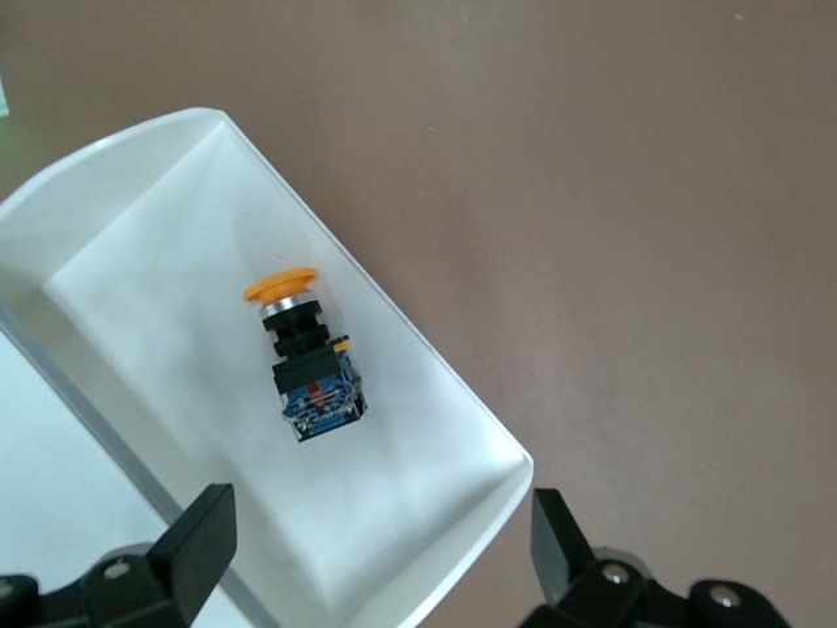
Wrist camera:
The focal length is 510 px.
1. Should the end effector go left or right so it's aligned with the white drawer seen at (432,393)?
For the white drawer seen at (432,393), it's right.
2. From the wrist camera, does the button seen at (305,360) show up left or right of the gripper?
Hmm, left.
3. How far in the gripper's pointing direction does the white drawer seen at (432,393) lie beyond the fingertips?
Something like 102 mm.
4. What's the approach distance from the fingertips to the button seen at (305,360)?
The button seen at (305,360) is 87 mm ahead.
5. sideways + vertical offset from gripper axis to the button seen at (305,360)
Shift 45 mm left and 28 mm up.
